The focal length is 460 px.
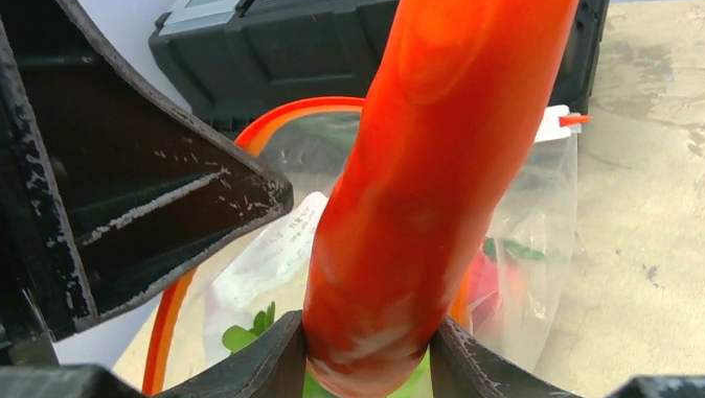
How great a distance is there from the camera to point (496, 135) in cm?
6.6

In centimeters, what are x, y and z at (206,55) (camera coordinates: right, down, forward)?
(-13.8, -13.6, 44.0)

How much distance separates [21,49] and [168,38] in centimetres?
39.6

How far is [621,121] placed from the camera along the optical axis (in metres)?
0.415

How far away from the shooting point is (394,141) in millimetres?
70

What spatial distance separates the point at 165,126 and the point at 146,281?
0.140ft

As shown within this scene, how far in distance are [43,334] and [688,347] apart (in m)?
0.356

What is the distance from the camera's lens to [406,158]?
0.070m

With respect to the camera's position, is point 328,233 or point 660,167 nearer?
point 328,233

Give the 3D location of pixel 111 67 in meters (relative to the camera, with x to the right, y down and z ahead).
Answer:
(-0.056, -0.031, 0.109)

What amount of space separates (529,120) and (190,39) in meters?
0.430

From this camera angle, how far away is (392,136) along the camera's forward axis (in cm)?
6.9

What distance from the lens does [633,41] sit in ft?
1.529

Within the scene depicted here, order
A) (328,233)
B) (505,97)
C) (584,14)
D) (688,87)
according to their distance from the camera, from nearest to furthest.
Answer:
(505,97)
(328,233)
(584,14)
(688,87)

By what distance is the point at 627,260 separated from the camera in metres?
0.340

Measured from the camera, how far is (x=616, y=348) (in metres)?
0.308

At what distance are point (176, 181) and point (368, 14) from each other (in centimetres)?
23.8

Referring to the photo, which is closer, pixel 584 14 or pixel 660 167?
pixel 584 14

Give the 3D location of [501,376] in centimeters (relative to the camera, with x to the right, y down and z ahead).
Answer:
(2.9, 3.4, 8.5)

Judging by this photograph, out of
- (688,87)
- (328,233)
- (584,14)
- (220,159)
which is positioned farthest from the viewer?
(688,87)

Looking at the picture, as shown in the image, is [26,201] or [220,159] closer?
[26,201]

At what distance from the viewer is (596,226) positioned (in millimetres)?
366

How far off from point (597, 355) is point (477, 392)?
11.26 inches
